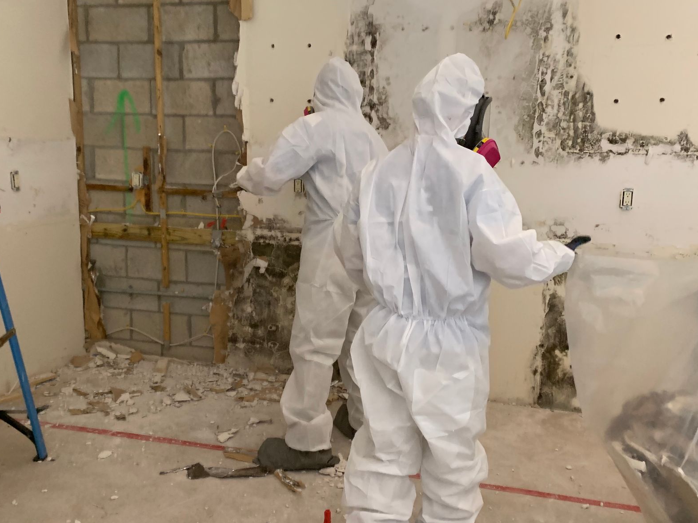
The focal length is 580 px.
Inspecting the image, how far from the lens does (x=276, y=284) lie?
125 inches

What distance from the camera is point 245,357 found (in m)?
3.29

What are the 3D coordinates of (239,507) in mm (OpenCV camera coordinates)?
(-398, 892, 2050)

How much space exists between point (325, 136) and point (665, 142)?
1592mm

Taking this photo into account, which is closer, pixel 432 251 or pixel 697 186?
pixel 432 251

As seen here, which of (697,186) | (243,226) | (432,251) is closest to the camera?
(432,251)

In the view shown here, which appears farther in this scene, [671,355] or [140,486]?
[140,486]

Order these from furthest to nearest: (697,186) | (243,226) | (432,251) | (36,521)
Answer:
(243,226), (697,186), (36,521), (432,251)

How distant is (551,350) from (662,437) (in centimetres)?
133

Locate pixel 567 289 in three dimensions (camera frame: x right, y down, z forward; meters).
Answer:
(0.66, 0.08, 1.73)

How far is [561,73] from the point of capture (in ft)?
8.88

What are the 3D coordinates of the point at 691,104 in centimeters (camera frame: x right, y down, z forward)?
(153, -70, 261)

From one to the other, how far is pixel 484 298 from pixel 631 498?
1.21m

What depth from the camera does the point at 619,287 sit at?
1.69 metres

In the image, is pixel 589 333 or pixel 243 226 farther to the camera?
pixel 243 226

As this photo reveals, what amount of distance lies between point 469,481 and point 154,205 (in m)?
2.43

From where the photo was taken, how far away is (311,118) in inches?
87.1

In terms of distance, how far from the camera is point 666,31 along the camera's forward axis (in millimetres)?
2587

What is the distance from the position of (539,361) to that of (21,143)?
284cm

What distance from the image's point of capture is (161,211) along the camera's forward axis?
3269 millimetres

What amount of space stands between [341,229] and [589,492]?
4.87ft

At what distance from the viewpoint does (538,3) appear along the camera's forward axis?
2.67 m

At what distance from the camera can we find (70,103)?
3249mm
